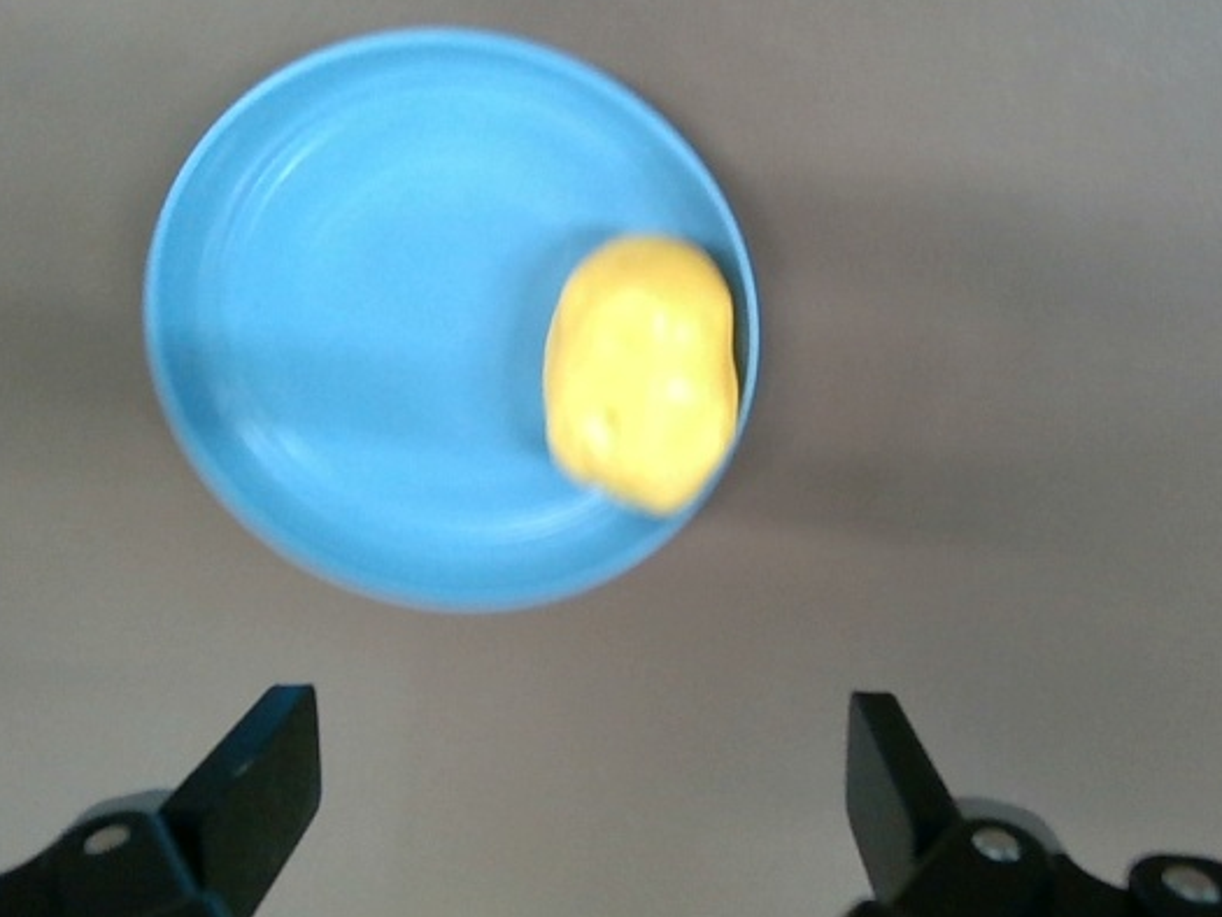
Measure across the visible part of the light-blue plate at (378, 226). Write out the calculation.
Physical span ≈ 20.1 cm
Edge pixels: (312, 568), (590, 68)
Apparent span = √((590 - 312)² + (568 - 68)²) = 572 px
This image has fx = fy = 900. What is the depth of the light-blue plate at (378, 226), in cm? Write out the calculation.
Distance from the camera = focal length × physical span / apparent span = 900 × 20.1 / 572 = 31.6 cm
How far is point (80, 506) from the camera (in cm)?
34.0
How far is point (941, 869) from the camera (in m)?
0.101
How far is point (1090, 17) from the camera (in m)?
0.295
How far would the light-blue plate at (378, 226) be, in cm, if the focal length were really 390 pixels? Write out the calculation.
Distance from the camera = focal length × physical span / apparent span = 390 × 20.1 / 572 = 13.7 cm
